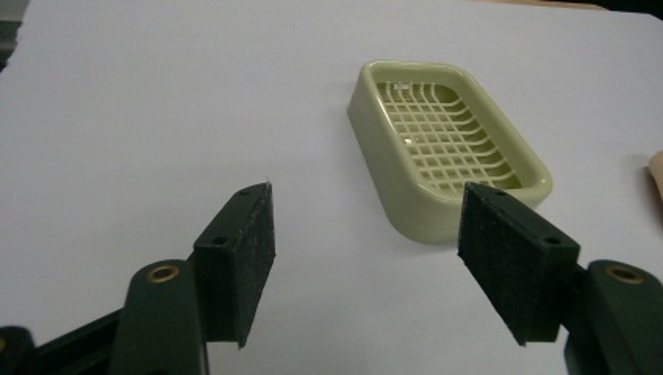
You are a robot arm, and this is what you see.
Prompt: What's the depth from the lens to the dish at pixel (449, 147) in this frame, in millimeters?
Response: 217 millimeters

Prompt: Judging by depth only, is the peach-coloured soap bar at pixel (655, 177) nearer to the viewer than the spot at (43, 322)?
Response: no

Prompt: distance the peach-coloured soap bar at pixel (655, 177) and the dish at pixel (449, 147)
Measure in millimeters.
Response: 146 millimeters

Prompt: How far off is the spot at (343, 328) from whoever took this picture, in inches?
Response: 5.6 inches

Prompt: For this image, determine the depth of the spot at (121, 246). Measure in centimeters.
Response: 15.0 centimeters

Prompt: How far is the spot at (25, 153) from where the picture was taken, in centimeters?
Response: 17.2 centimeters

